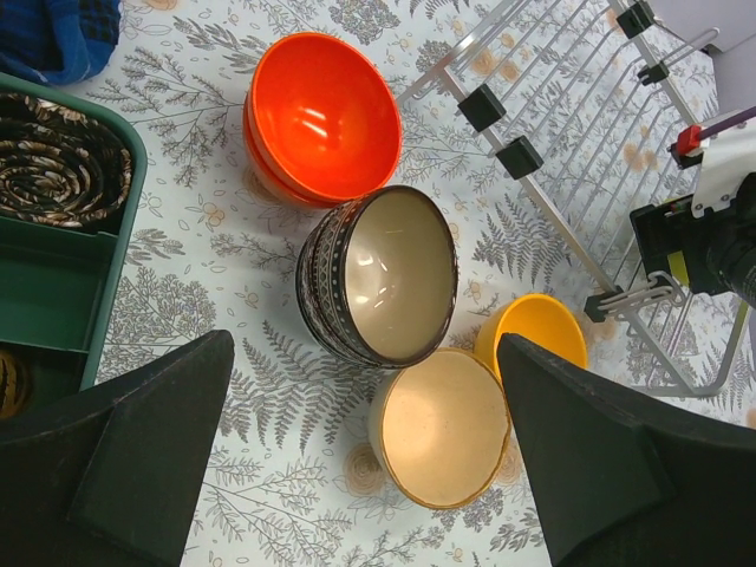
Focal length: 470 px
What is the remaining forward travel for the fingers to reach the beige bowl at (440, 422)? (in millimeters)
Approx. 77 mm.
aligned with the red-orange bowl at (321, 109) within 30 mm? True or false?
False.
how much to nudge the hand left or right for the beige bowl at (440, 422)
(in millimeters)
Right by 60 mm.
What's the fingertip-to-target distance if the target is the green compartment tray at (59, 272)? (in millimeters)
Approx. 234 mm.
Forward distance along the gripper's pointing direction, fingertips to the patterned bowl at (384, 259)? (in millimeters)
Approx. 149 mm.
